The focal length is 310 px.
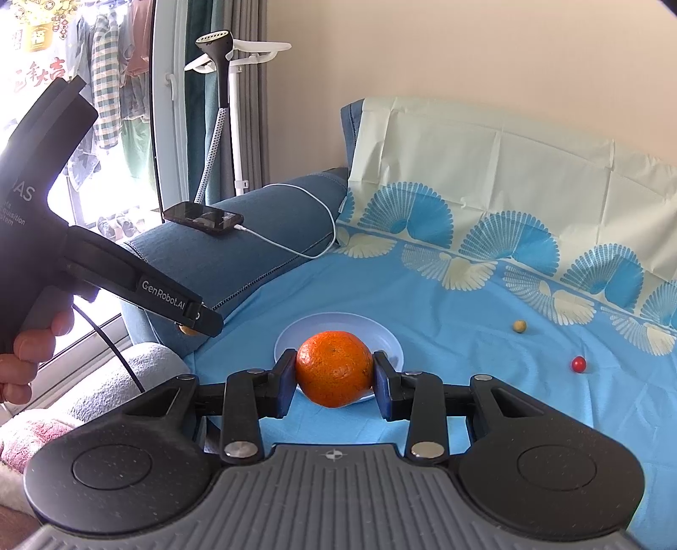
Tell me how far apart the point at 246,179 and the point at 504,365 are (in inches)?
37.00

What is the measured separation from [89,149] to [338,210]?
133.4 centimetres

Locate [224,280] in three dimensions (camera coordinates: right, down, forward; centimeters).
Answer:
(-19.7, -0.6, 53.7)

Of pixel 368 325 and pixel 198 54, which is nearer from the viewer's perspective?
pixel 368 325

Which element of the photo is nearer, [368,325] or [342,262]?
[368,325]

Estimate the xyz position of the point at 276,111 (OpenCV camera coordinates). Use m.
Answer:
(-0.234, -0.685, 1.111)

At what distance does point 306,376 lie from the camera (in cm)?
12.0

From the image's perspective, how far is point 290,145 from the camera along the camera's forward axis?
45.43 inches

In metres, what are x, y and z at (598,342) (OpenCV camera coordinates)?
(0.552, 0.124, 0.490)

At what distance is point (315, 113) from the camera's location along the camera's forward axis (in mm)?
1039

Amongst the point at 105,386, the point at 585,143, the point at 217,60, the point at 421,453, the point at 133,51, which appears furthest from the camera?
the point at 133,51

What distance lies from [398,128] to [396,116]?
0.127 feet

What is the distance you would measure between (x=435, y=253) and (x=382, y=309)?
0.284 meters

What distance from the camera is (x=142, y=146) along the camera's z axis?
1.741 m

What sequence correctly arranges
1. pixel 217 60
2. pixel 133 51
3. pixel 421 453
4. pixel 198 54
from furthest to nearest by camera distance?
pixel 133 51 > pixel 198 54 > pixel 217 60 > pixel 421 453

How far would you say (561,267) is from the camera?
62.1 cm

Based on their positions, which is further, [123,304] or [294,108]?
[294,108]

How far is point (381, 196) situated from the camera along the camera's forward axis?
0.834 metres

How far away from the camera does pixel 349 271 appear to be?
737 mm

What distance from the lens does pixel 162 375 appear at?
0.357 m

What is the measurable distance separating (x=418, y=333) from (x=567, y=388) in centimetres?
29.8

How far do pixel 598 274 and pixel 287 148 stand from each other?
44.90 inches

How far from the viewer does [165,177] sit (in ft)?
3.641
